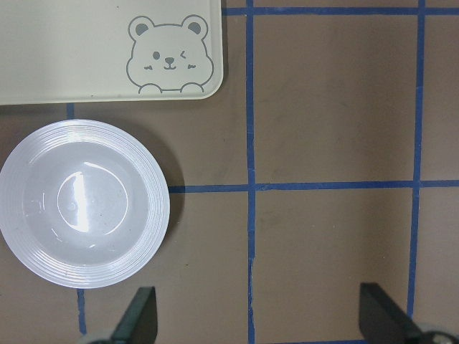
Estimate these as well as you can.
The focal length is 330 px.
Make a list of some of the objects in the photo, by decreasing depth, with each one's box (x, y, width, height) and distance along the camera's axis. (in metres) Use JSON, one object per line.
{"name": "white plastic plate", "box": [0, 120, 169, 168], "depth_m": 0.454}
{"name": "white plastic plate", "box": [0, 0, 223, 105], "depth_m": 0.435}

